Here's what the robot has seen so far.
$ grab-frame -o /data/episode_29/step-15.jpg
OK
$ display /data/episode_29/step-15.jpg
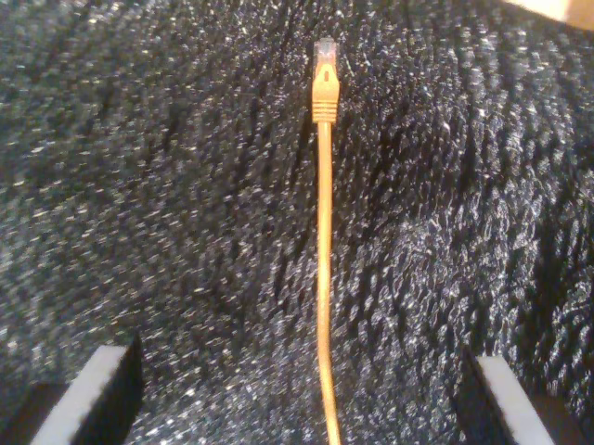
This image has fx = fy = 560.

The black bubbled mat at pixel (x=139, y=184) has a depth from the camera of twenty-seven centimetres.
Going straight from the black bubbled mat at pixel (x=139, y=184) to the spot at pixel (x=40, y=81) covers six centimetres.
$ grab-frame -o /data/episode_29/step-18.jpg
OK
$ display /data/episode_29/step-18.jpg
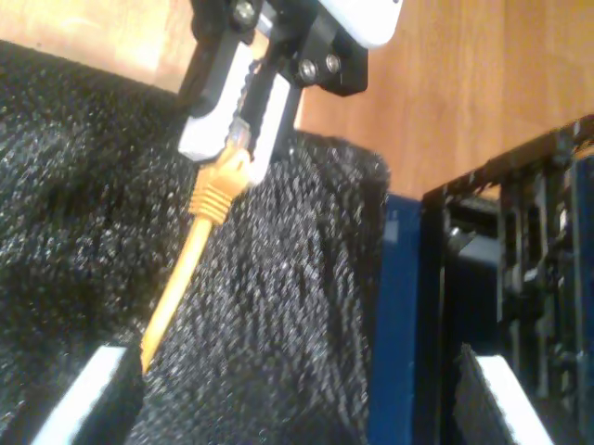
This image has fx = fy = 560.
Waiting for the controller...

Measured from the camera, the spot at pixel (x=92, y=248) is forty-six centimetres away.
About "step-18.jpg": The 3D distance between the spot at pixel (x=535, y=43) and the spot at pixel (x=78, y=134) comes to two hundred six centimetres.
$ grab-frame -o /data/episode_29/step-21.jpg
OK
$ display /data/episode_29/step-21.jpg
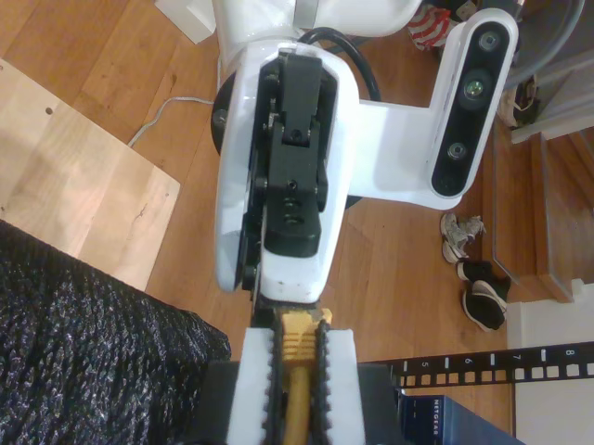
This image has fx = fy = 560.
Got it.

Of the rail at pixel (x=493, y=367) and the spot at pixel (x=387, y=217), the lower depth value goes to the rail at pixel (x=493, y=367).
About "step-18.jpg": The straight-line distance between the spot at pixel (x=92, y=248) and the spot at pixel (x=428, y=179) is one hundred forty-three centimetres.
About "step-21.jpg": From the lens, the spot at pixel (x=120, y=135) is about one hundred sixty-six centimetres away.
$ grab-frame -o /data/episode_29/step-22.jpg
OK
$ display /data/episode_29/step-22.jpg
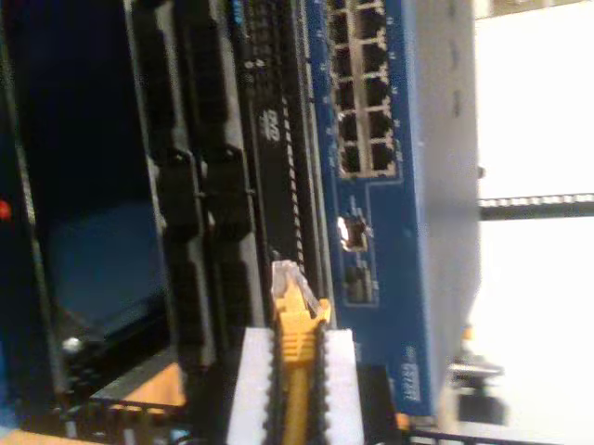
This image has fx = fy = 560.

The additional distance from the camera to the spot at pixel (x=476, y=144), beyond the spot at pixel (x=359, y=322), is sixteen centimetres.
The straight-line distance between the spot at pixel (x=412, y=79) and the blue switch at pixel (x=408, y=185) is five centimetres.
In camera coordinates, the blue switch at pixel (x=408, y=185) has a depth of twenty-five centimetres.
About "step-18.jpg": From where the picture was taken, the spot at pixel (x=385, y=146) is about one hundred seventy-three centimetres away.
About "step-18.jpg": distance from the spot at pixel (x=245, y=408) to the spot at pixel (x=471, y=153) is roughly one hundred fifty-five centimetres
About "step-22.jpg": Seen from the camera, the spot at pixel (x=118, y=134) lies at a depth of forty-one centimetres.
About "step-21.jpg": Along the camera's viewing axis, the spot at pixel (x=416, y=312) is two hundred seventy centimetres out.
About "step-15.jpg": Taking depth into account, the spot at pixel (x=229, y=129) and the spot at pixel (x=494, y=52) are thirteen centimetres apart.
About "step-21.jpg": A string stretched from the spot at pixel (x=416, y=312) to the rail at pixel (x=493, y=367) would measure two hundred twenty-five centimetres.
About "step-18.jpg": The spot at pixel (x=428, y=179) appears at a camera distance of one hundred seventy-seven centimetres.
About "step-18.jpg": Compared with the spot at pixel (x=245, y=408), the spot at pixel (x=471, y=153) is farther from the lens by one hundred thirty-seven centimetres.
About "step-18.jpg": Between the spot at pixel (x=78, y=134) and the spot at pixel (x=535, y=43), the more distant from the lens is the spot at pixel (x=535, y=43).
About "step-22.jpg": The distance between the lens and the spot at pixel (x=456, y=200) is thirty-four centimetres.
